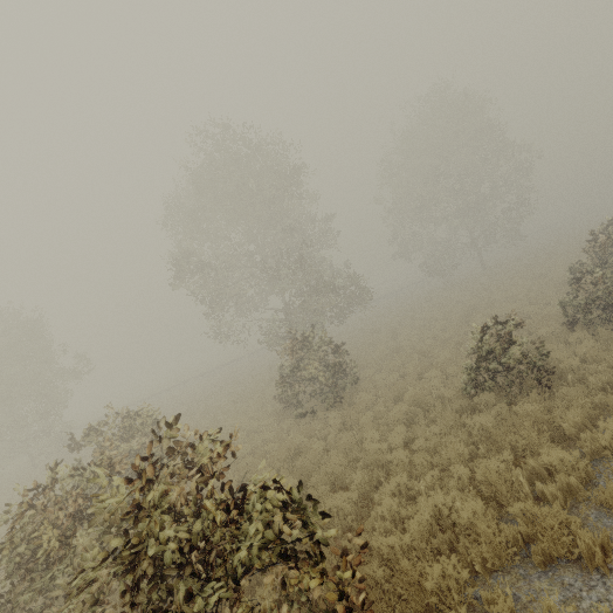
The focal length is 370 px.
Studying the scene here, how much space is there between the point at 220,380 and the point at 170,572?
31684 mm

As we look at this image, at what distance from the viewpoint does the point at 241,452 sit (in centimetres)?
1376

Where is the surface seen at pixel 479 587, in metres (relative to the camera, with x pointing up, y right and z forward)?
(-3.63, 2.23, 5.20)

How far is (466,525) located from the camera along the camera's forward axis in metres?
6.31

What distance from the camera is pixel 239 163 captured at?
24.7m

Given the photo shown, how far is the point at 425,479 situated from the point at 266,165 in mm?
21843

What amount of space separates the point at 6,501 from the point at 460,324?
26864 mm

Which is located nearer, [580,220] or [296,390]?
[296,390]

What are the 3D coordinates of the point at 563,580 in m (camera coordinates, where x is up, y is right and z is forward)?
(-3.52, 3.31, 5.19)

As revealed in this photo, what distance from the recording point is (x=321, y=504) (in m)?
8.72

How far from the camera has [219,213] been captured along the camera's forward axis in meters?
25.6

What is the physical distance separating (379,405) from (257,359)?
2845 cm

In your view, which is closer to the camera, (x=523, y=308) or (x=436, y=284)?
(x=523, y=308)

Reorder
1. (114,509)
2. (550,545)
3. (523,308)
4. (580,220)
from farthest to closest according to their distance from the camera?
(580,220) > (523,308) > (550,545) > (114,509)

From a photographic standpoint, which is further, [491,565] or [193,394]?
[193,394]

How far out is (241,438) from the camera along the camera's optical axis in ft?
53.0

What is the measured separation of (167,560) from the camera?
390cm

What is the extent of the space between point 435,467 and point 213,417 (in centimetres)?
1532

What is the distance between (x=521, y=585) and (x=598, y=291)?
35.8ft

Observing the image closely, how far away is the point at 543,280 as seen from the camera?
21848 mm

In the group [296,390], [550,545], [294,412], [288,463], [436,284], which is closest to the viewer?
[550,545]
